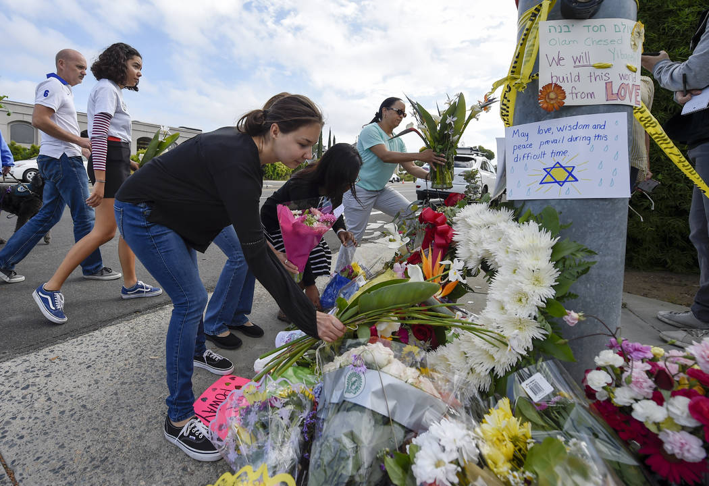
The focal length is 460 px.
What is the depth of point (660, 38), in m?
3.104
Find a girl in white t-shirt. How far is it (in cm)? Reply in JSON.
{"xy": [103, 176], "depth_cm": 254.8}
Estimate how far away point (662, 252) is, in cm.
341.5
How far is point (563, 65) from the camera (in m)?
1.217
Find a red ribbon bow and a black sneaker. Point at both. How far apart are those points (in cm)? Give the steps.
Red ribbon bow: at (436, 232), depth ≈ 159.3 cm
Black sneaker: at (192, 440), depth ≈ 148.1 cm
Difference in the image plane ≈ 104.6 cm
Depth difference = 159.3 - 148.1 = 11.2 cm
Straight-line distance = sqrt(difference in the image plane^2 + depth difference^2) = sqrt(104.6^2 + 11.2^2) = 105.2 cm
